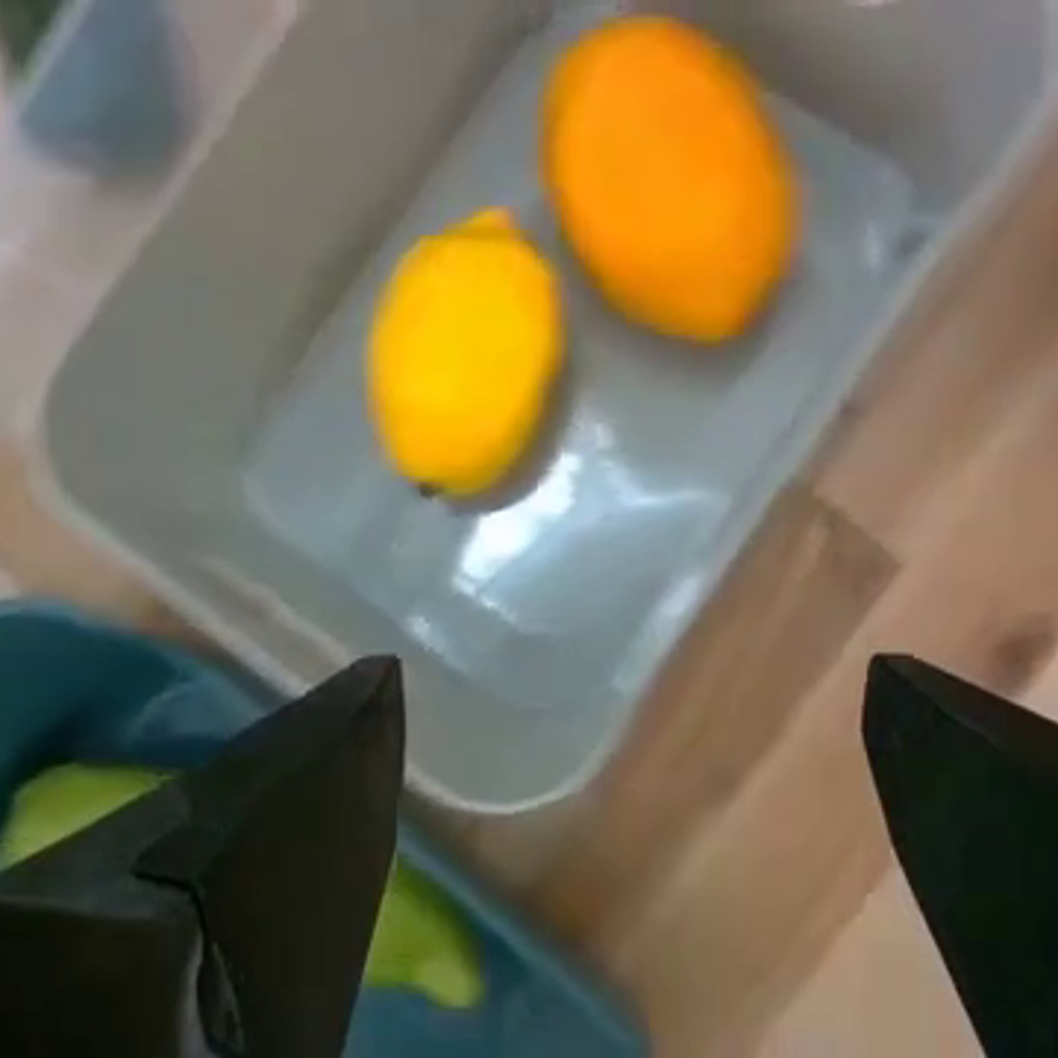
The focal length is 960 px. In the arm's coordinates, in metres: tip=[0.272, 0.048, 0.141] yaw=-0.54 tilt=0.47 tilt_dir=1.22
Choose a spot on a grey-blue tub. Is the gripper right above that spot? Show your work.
Grey-blue tub: pixel (186, 324)
Where the gripper would land: (639, 670)
Gap right in the picture ≈ -0.104 m
Gap up in the picture ≈ 0.081 m
Picture right, in the arm's axes = (cos(yaw), sin(yaw)) = (cos(-0.54), sin(-0.54)) = (0.858, -0.514)
Picture up, in the arm's axes = (-sin(yaw), cos(yaw)) = (0.514, 0.858)
Move = gap right × picture right + gap up × picture up = -0.104 × (0.858, -0.514) + 0.081 × (0.514, 0.858) = (-0.048, 0.123) m
New position = tip + move = (0.272, 0.048) + (-0.048, 0.123) = (0.224, 0.171) m
Length of the move = √((-0.048)² + 0.123²) = 0.132 m
Lined up (within 0.02 m)? 0.132 ≥ 0.02, so no
